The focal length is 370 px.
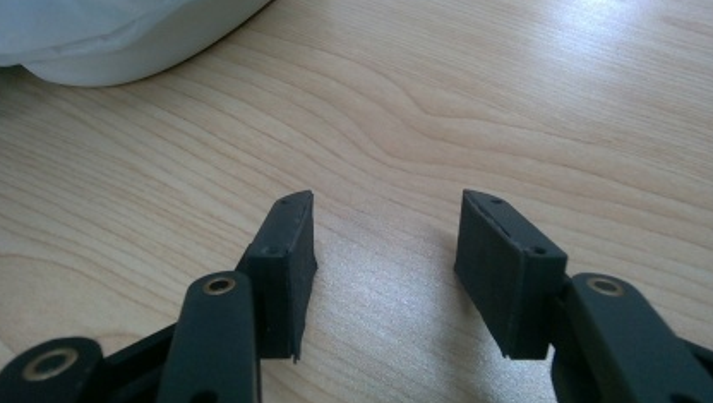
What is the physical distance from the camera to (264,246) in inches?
2.83

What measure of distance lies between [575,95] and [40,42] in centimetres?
18.7

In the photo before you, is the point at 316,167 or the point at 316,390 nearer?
the point at 316,390

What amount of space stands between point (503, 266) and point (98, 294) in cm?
10.9

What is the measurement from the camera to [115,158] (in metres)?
0.133

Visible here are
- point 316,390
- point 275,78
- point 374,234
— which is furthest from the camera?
point 275,78

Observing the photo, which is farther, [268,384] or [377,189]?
[377,189]

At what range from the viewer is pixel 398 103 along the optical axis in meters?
0.145

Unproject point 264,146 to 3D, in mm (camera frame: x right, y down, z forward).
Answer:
(-33, -20, 135)

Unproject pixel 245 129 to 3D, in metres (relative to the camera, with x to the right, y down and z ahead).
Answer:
(-0.041, -0.027, 0.139)

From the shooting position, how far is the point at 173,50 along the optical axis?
147mm

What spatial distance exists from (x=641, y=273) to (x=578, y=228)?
0.067 ft

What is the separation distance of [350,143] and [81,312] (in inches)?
3.81

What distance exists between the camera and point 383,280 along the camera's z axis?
10.8 centimetres

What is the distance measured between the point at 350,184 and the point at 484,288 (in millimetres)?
60

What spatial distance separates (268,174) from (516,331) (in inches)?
3.57

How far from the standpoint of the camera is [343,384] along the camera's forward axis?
0.094 m

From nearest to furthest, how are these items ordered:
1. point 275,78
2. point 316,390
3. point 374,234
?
point 316,390
point 374,234
point 275,78

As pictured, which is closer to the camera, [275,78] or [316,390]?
[316,390]

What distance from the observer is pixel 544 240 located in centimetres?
6.9

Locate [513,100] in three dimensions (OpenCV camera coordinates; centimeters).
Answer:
(6.1, -4.0, 14.5)

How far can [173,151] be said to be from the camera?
13.4 centimetres

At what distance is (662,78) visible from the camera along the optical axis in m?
0.152
